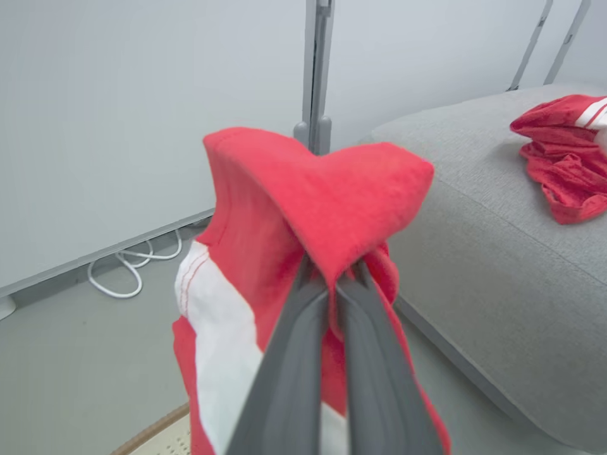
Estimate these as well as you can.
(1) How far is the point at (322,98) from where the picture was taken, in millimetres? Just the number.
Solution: 771
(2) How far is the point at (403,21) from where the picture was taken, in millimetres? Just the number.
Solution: 759
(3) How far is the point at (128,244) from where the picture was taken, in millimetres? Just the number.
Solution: 699
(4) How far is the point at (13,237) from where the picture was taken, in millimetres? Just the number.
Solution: 562
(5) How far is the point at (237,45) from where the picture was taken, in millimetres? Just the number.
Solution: 584
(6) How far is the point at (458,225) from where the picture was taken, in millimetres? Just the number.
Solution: 390
